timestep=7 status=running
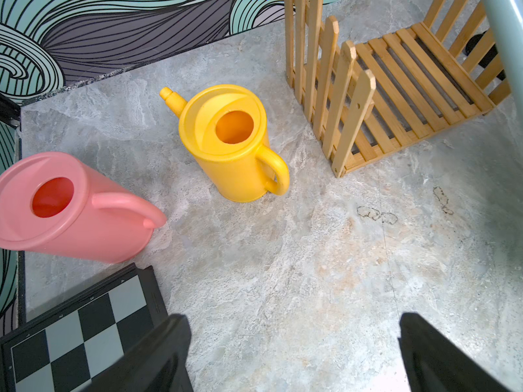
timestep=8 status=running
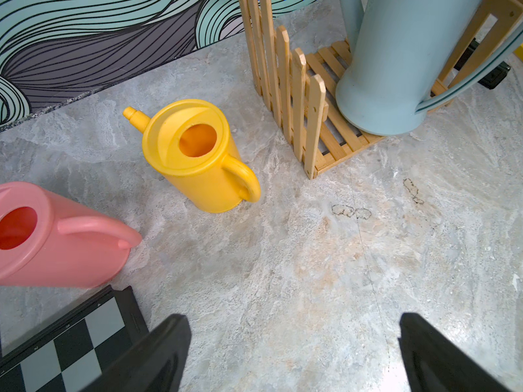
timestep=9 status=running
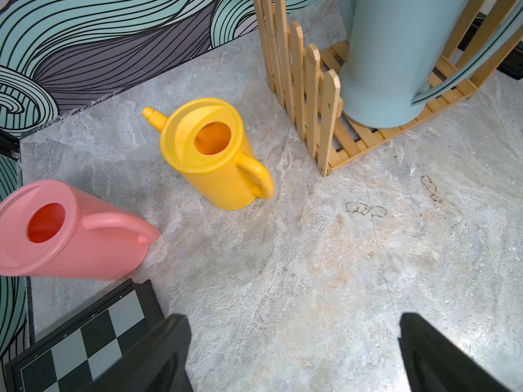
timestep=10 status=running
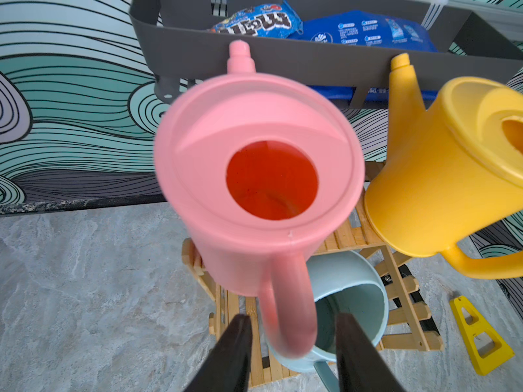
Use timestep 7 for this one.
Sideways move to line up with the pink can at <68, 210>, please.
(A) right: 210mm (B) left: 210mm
(B) left: 210mm
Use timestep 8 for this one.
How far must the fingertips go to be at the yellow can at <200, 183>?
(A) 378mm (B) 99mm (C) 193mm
(C) 193mm
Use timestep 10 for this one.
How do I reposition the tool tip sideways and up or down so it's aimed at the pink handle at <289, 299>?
Left: 2mm, then up: 17mm.
